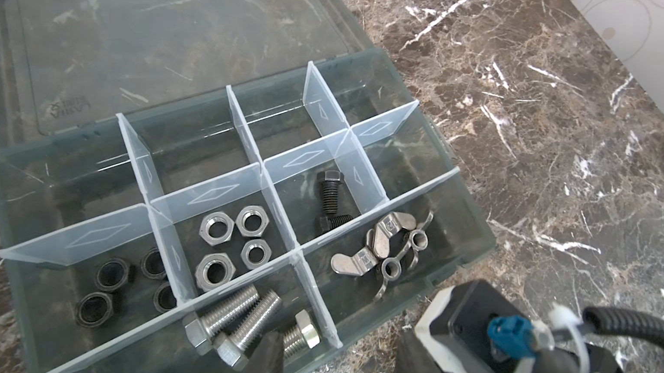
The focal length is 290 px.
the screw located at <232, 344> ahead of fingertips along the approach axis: 0.07 meters.
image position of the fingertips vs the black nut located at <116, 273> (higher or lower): Lower.
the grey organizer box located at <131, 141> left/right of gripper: Left.
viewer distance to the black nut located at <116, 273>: 0.21 meters.
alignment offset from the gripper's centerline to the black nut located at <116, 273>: 0.16 meters left and 0.06 meters down.
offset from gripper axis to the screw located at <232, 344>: 0.07 meters left and 0.09 meters down.
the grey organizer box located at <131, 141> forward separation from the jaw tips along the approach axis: 0.12 meters.
